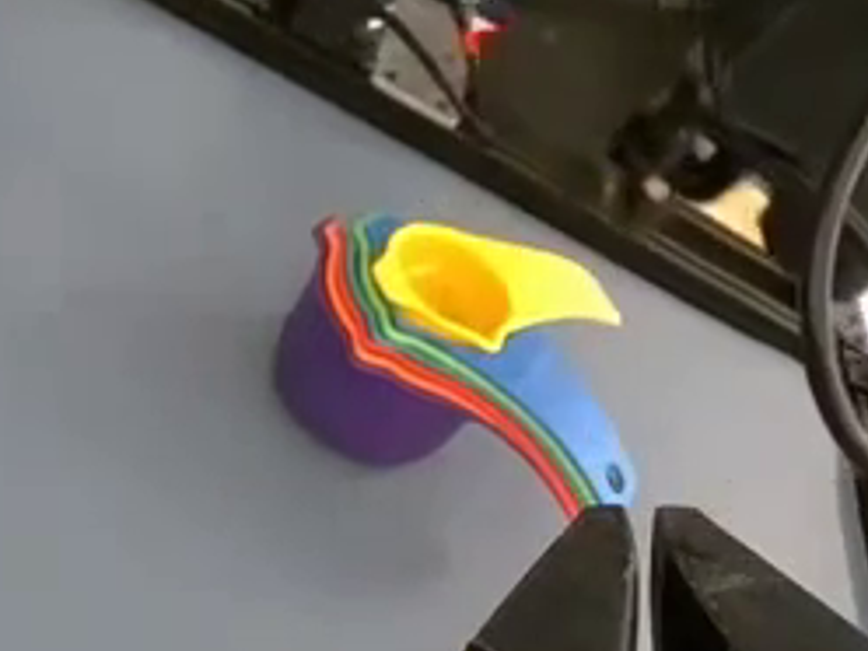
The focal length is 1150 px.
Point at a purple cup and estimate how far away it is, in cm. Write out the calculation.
Location: (358, 411)
Endpoints: (288, 322), (416, 456)
Span in the image = √((416 - 288)² + (456 - 322)²) = 185 px
Actual span ≈ 6.8 cm
Distance = focal length × actual span / span in the image = 1150 × 6.8 / 185 = 42.3 cm
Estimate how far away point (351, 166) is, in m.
0.55
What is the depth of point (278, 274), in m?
0.47
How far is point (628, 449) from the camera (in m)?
0.53
